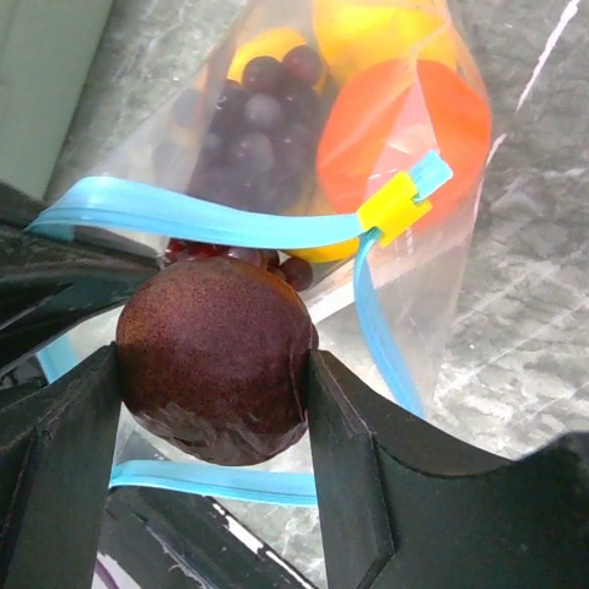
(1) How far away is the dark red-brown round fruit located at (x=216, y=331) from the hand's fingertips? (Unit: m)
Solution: 0.019 meters.
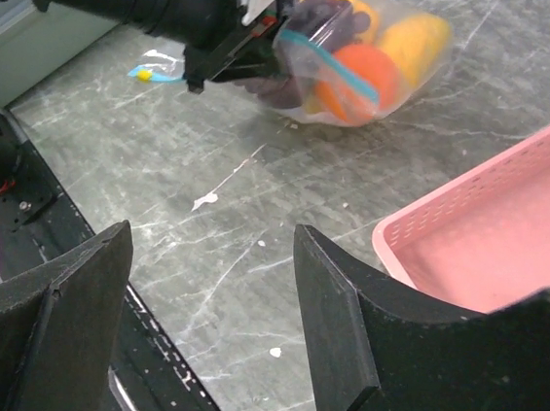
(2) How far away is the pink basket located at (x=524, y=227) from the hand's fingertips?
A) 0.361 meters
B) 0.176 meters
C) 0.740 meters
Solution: A
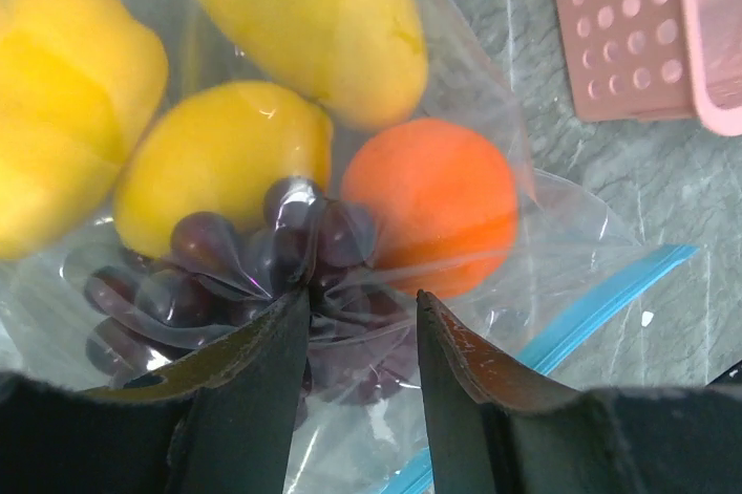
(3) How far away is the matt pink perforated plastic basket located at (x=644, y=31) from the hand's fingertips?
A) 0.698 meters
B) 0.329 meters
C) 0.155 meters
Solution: C
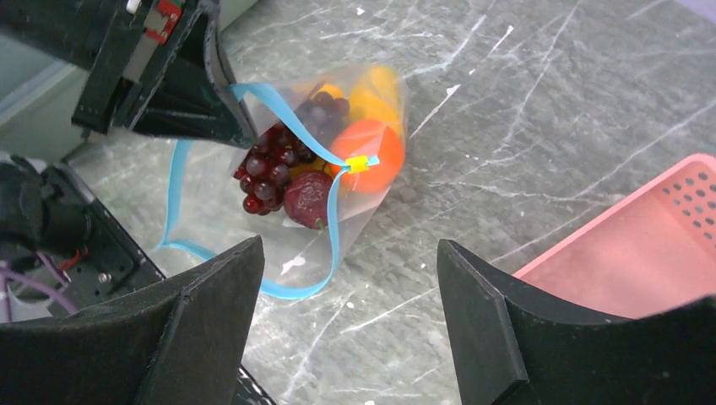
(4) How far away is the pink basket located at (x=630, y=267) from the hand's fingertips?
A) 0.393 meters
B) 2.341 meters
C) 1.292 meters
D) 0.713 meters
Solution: A
